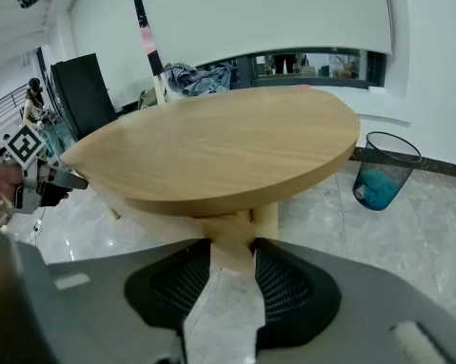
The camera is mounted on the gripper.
Distance of the spot at pixel column 305, row 213 from camera < 100 centimetres? yes
the depth at the spot at pixel column 149, row 54? Answer in cm. Roughly is fine. Don't use digits. ninety centimetres
Of the spot at pixel column 273, row 114 and the spot at pixel column 236, row 302, which has the smaller depth? the spot at pixel column 273, row 114
Looking at this photo, what's the depth of the spot at pixel column 280, row 174? Answer in cm. Roughly is fine. Don't use digits. nine centimetres
Find the real distance, not the image one, between the spot at pixel column 280, row 174 and the spot at pixel column 306, row 221. Answer in cm. Roughly is fine. Don't use digits. fifty-two centimetres
Less than 66 centimetres between the lens and the spot at pixel column 306, row 221? yes
Depth to the spot at pixel column 139, row 65, please. Answer in cm. Roughly is fine. Don't use digits. one hundred centimetres
Estimate, in the real 3D scene, the distance from the spot at pixel column 305, row 213 to the spot at pixel column 149, row 54. Answer in cm. Roughly is fine. Don't use digits. one hundred sixty-six centimetres
